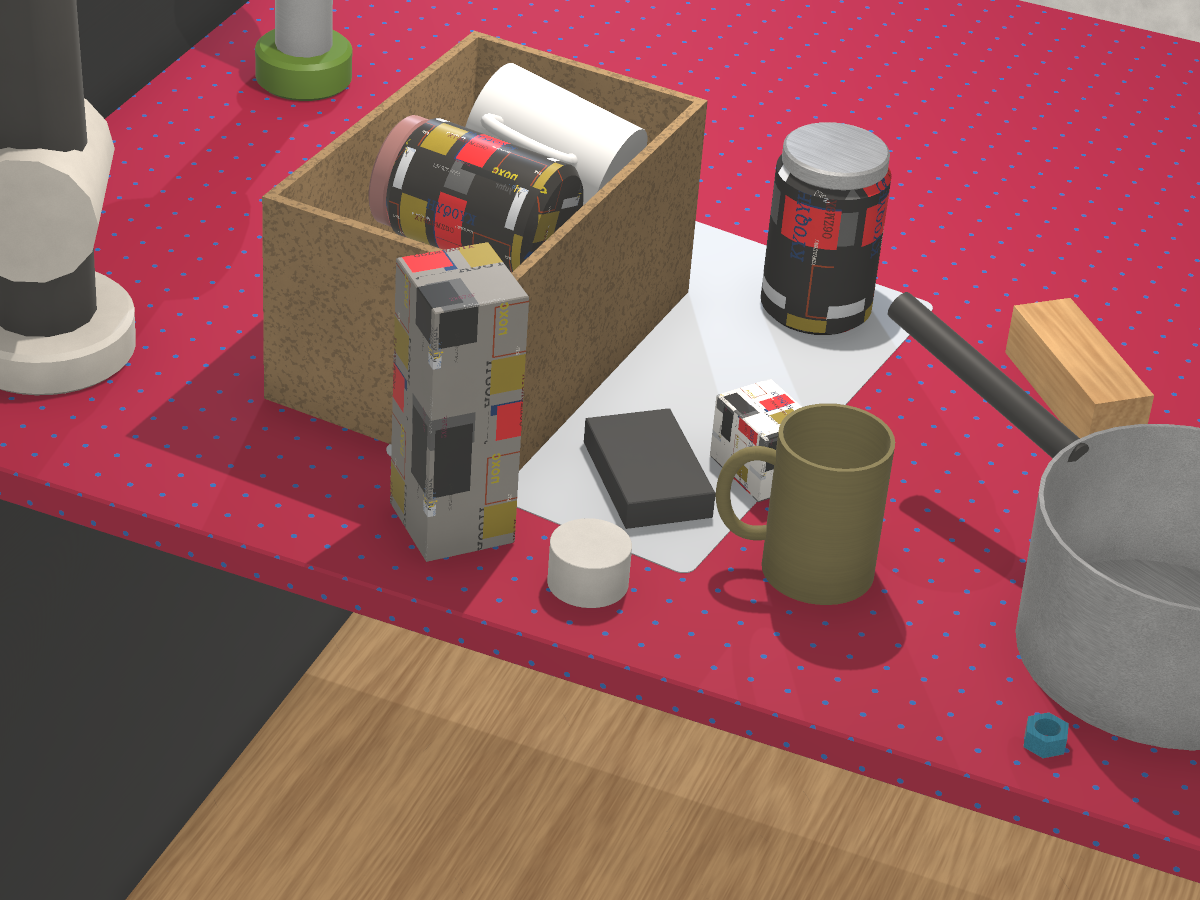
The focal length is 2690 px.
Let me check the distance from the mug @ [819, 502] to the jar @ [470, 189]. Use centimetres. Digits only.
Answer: 34
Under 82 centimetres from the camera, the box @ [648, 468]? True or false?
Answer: False.
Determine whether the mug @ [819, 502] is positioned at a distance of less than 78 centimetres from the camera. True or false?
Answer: False.
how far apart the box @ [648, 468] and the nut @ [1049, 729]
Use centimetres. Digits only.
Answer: 35
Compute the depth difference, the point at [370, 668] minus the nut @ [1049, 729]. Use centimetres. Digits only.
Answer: 138
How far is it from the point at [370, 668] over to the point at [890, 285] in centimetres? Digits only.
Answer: 114
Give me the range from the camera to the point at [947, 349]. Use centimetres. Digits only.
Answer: 183
